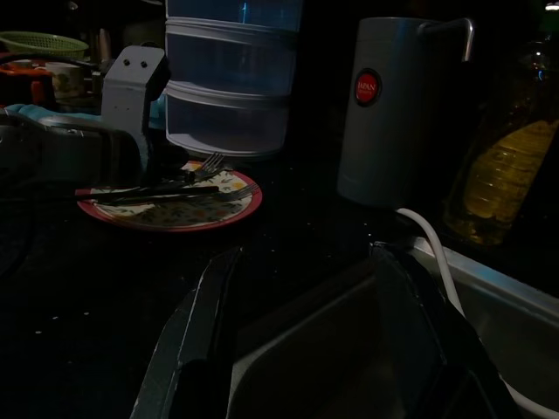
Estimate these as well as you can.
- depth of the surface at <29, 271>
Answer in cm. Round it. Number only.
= 29
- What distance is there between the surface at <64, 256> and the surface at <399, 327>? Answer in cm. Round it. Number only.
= 32
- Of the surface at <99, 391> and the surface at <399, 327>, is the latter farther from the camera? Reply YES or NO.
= NO
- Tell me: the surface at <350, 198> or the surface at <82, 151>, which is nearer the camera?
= surface at <82, 151>
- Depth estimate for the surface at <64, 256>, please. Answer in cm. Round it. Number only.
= 31
